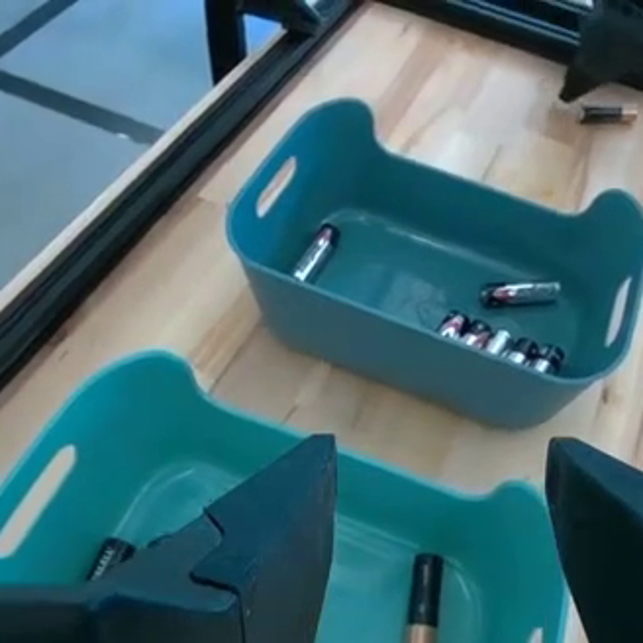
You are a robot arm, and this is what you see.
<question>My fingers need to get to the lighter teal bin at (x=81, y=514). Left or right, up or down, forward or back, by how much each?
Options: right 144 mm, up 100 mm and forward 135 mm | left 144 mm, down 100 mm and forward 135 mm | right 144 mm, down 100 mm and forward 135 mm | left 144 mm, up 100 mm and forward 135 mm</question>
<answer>left 144 mm, down 100 mm and forward 135 mm</answer>
